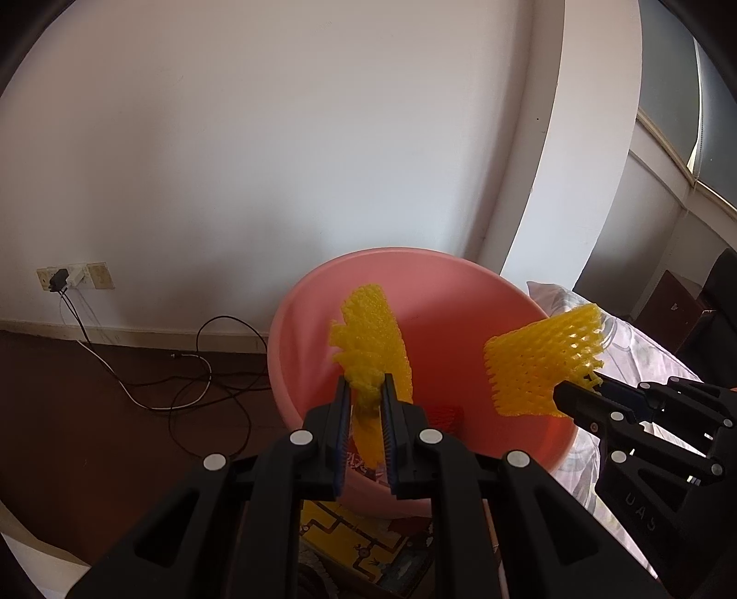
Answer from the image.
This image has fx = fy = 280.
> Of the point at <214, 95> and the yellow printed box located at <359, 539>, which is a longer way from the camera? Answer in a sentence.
My answer is the point at <214, 95>.
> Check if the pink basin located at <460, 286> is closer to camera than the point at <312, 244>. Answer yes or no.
Yes
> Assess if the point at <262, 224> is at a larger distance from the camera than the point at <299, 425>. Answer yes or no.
Yes
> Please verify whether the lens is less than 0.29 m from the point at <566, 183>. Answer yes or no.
No
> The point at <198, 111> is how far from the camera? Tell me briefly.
Roughly 0.357 m from the viewpoint.
